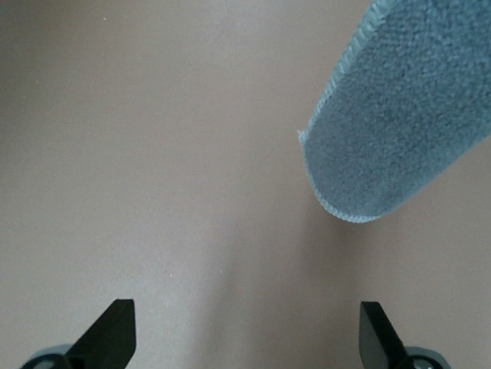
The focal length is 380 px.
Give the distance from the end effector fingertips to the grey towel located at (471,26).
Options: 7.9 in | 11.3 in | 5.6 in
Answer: 5.6 in
